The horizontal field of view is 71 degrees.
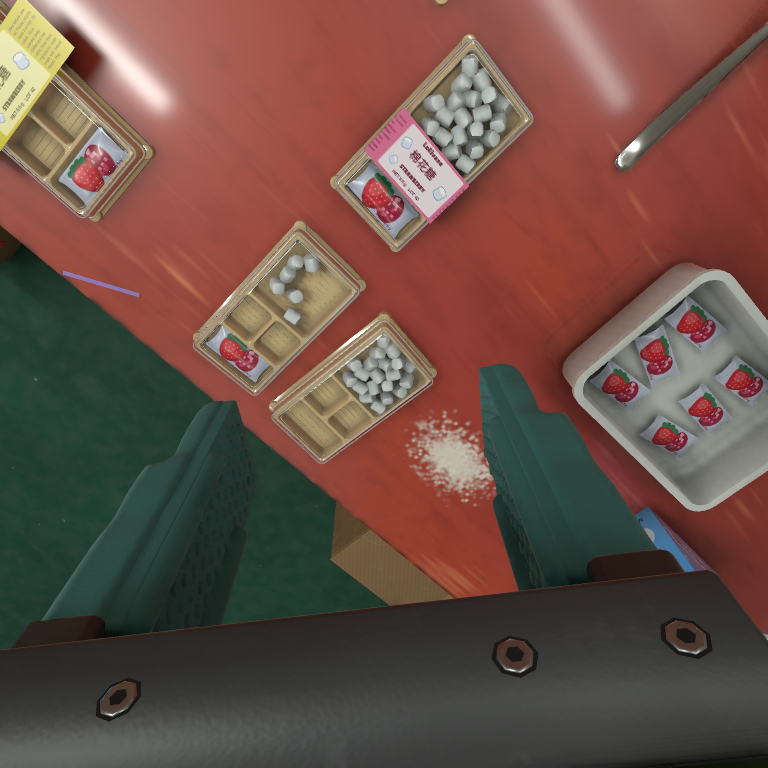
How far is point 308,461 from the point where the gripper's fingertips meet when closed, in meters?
0.290

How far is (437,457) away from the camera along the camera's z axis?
433 millimetres

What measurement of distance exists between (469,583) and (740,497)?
24.6cm

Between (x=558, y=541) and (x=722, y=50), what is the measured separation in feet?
1.187

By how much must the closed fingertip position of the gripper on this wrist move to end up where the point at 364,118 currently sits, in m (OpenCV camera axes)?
(-0.006, -0.174, 0.173)

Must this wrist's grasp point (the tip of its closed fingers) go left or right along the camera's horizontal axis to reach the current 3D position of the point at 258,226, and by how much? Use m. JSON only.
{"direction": "left", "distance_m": 0.077}

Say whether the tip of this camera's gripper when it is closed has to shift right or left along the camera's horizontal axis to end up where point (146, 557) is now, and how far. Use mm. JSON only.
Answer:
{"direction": "left", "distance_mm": 36}

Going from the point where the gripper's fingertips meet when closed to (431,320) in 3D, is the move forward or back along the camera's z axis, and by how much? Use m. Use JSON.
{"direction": "forward", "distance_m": 0.230}

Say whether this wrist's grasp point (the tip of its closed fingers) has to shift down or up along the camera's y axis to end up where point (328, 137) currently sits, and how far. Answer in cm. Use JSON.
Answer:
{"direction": "up", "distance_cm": 16.4}

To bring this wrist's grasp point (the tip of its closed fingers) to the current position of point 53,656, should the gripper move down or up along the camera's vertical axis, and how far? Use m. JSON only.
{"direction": "down", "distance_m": 0.021}

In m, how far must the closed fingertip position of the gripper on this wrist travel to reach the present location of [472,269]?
0.242

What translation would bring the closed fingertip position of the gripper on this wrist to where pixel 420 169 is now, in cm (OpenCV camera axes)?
(2.8, -14.0, 16.7)

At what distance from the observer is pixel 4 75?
0.294 metres

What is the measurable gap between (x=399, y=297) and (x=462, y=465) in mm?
152

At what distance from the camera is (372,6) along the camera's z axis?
11.85 inches

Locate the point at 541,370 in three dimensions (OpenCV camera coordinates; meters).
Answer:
(0.118, -0.010, 0.402)

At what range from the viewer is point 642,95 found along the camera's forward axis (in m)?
0.323

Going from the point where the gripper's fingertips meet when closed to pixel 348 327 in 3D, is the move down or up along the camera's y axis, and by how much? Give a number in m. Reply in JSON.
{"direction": "up", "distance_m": 0.053}

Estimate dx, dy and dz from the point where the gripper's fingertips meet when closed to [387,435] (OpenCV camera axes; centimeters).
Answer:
(0.9, 2.9, 27.1)

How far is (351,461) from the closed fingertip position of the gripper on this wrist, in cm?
28.6
